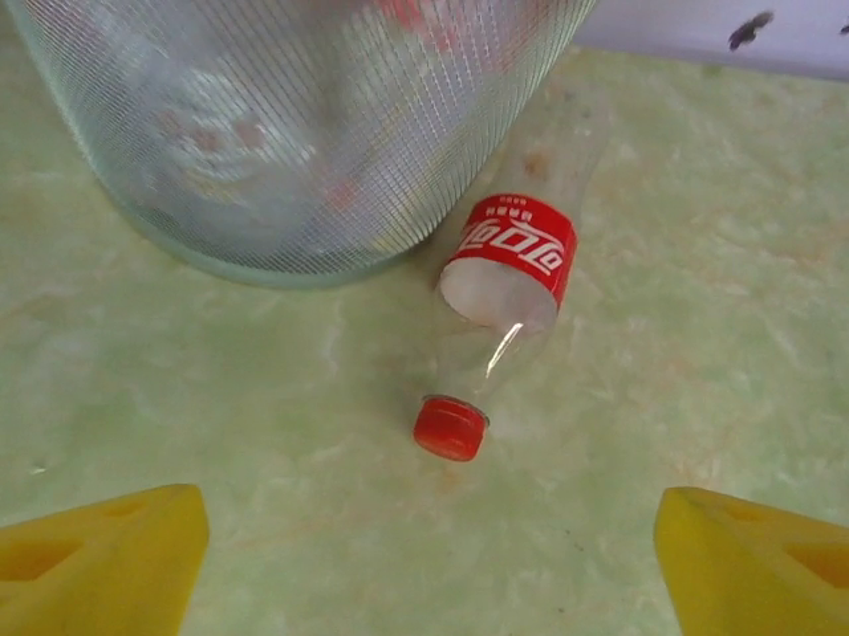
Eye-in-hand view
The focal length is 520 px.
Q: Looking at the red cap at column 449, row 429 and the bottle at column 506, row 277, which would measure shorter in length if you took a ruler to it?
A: red cap
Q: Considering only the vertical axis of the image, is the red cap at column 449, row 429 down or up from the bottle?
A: down
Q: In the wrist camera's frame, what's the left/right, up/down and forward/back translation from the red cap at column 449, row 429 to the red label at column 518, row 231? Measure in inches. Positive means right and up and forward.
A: (1.4, 3.5, 1.2)
